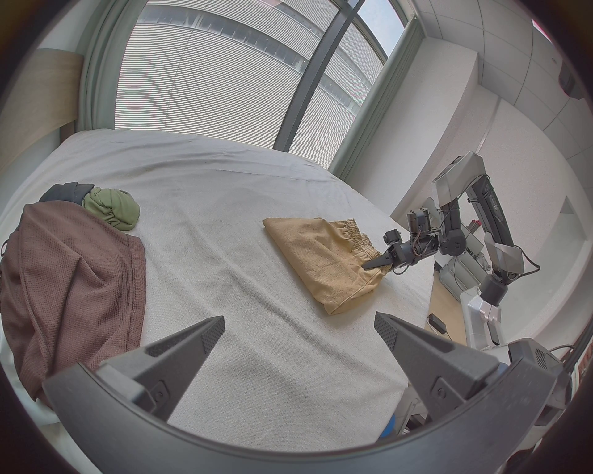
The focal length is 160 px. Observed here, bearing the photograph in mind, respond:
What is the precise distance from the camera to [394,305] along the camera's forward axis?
34.8 centimetres

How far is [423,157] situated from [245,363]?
7.453 feet

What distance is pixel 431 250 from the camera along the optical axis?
0.320 metres

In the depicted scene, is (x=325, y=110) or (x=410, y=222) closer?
(x=410, y=222)

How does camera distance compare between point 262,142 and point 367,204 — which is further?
point 262,142

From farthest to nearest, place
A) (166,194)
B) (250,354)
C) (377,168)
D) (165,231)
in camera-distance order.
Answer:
(377,168) > (166,194) > (165,231) > (250,354)

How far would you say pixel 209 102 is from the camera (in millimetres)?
827

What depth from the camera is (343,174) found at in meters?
1.934

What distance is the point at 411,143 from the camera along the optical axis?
1.477 metres

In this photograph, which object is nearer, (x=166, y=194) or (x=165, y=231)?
(x=165, y=231)

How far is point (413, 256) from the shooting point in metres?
0.331

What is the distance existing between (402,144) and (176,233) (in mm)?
2283

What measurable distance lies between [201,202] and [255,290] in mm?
255

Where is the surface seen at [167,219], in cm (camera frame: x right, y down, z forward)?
(-25.8, -3.6, 26.6)

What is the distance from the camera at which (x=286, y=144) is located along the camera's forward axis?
135.5 cm

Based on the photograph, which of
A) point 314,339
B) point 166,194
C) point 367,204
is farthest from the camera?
point 367,204

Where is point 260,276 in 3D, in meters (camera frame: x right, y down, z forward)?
(-0.063, 0.069, 0.270)

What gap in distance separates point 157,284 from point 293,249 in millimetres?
237

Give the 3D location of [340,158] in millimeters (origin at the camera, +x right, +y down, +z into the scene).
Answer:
(521, -939, 1737)

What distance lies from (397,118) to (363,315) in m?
2.313

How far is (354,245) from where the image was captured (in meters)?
0.399

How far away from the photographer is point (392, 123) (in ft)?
5.066

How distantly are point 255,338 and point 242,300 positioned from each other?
61 millimetres
